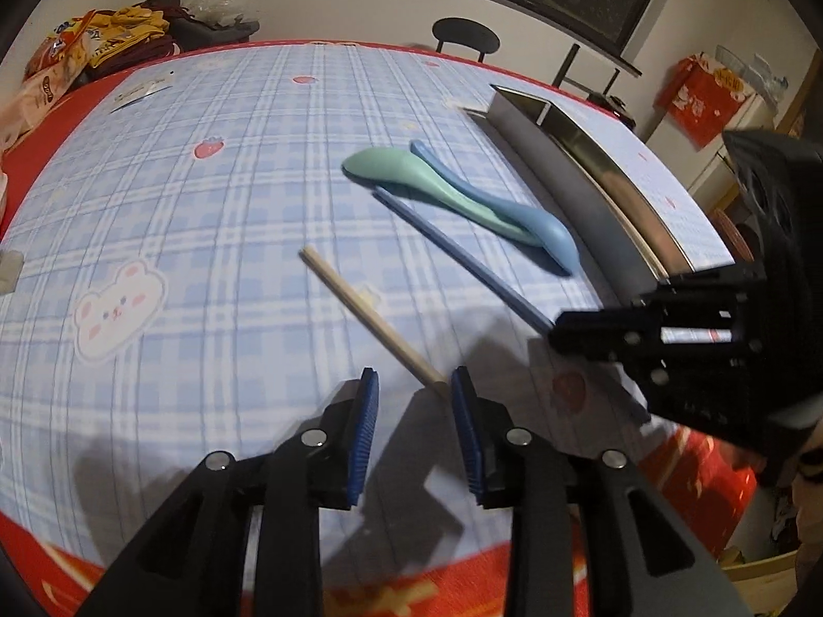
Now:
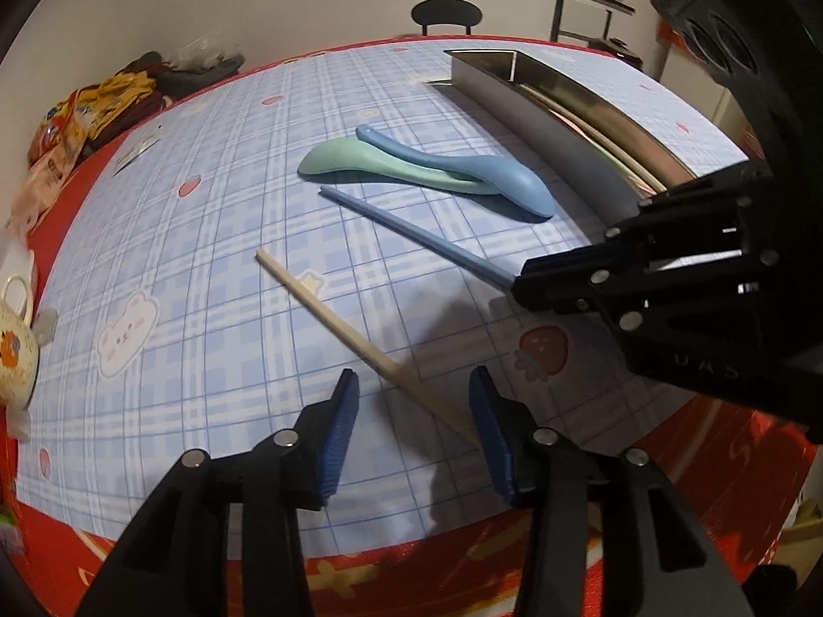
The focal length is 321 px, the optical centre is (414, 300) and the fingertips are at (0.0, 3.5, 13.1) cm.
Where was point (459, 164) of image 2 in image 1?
[508, 208]
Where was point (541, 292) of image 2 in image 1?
[578, 342]
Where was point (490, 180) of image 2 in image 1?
[533, 229]
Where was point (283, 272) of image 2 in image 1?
[338, 279]
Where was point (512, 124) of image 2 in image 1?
[544, 175]
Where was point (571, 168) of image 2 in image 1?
[591, 230]
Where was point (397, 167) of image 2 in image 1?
[450, 194]
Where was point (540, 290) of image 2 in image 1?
[577, 340]
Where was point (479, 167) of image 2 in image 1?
[526, 215]
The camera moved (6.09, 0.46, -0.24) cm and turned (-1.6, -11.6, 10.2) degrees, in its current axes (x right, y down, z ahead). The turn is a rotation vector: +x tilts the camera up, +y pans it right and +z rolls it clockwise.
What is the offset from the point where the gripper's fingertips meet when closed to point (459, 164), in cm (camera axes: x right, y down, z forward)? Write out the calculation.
Same point in image 1: (508, 208)
Lens distortion: small
Without the rotation = (508, 208) rotated by (1.6, 11.6, -10.2) degrees = (564, 168)
Disparity in x = 564 - 459 = 105 px
Pixels from centre = 564 - 414 = 150 px
Depth = (focal length * move right - pixels from centre * move ahead) / disparity = (321 * 6.09 - 150 * (-0.24)) / 105 = (1954.89 - (-36)) / 105 = 1990.89 / 105 = 19.0 cm
Right of the camera: about 2.9 cm
Down from the camera: about -8.7 cm
From the fingertips = (right, down, depth) - fingertips = (2.9, -8.7, 19.0) - (0.0, 3.5, 13.1) = (2.9, -12.2, 5.9) cm
Between the fingers? no
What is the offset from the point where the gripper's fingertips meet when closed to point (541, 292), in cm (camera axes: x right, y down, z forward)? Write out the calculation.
Same point in image 1: (578, 342)
Lens distortion: too large to triangulate
Depth: about 13.1 cm
Right of the camera: about 5.5 cm
Down from the camera: about -0.3 cm
From the fingertips = (right, down, depth) - fingertips = (5.5, -0.3, 13.1) - (0.0, 3.5, 13.1) = (5.5, -3.8, 0.0) cm
Between the fingers? no
